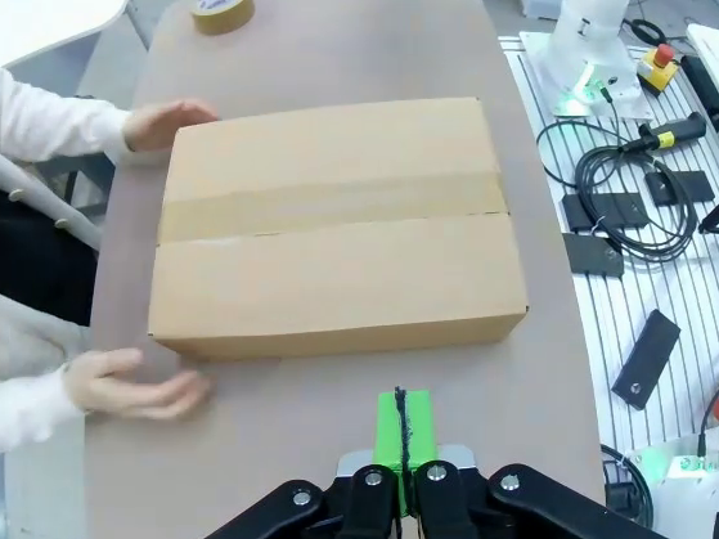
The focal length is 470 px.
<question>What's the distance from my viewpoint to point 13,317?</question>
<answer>449 mm</answer>
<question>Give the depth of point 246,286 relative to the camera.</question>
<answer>417 mm</answer>
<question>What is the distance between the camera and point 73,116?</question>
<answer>505 mm</answer>
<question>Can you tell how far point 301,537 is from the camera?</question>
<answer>93 mm</answer>
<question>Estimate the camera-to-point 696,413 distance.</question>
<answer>563 mm</answer>
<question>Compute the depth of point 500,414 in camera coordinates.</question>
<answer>458 mm</answer>
